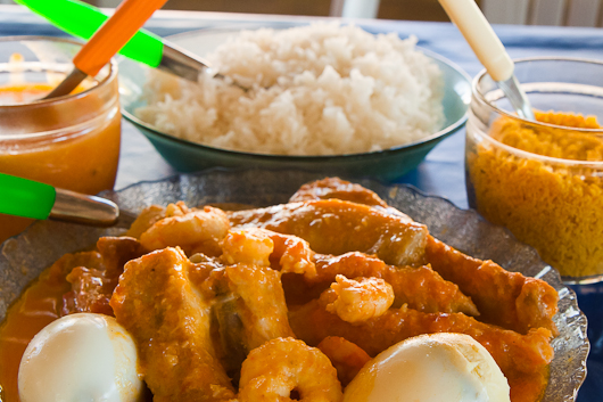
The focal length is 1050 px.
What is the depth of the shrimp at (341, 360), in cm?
37.7
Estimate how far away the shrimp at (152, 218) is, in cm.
43.7
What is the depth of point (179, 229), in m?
0.411
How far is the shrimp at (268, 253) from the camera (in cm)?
39.1
